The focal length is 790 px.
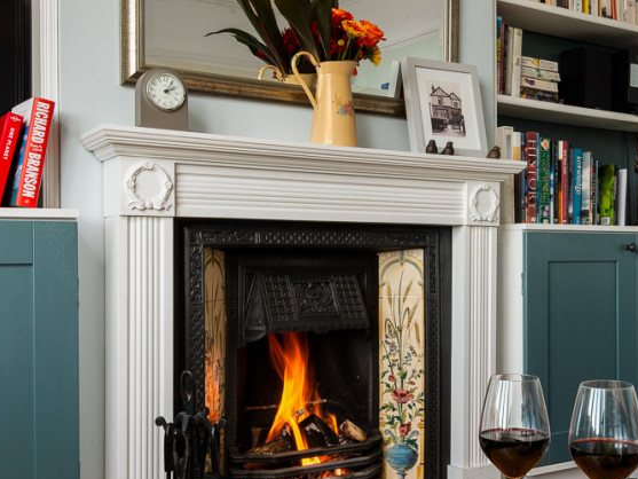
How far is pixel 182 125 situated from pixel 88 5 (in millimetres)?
405

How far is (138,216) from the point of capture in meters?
2.07

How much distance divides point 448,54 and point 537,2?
615mm

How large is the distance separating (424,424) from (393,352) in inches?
10.3

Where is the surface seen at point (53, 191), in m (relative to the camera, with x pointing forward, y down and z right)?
(2.17, -0.12, -0.69)

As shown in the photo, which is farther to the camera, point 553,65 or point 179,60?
point 553,65

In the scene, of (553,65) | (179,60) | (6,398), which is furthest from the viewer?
(553,65)

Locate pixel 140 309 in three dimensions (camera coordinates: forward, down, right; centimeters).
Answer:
(207, 18, -45)

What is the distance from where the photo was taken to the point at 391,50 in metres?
2.68

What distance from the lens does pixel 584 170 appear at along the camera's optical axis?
3.18 m

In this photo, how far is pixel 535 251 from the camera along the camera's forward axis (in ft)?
8.82

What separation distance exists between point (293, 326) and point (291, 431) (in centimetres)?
39

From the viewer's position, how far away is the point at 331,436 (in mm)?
2587

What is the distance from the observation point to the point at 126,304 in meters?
2.06

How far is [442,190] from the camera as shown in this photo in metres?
2.55

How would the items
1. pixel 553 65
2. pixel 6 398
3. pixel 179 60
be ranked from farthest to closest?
pixel 553 65, pixel 179 60, pixel 6 398

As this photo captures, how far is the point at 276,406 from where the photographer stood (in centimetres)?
257

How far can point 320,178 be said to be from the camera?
2318 millimetres

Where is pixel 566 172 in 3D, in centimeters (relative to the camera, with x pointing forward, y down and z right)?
(313, -28, 101)

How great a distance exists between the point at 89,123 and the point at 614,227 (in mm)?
1835

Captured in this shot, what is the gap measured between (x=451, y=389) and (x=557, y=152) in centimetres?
113

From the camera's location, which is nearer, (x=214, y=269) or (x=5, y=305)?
(x=5, y=305)

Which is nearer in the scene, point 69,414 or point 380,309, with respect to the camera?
point 69,414
